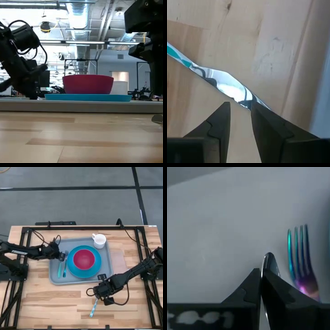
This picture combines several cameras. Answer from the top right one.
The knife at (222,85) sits 4.0 cm from the gripper's fingertips.
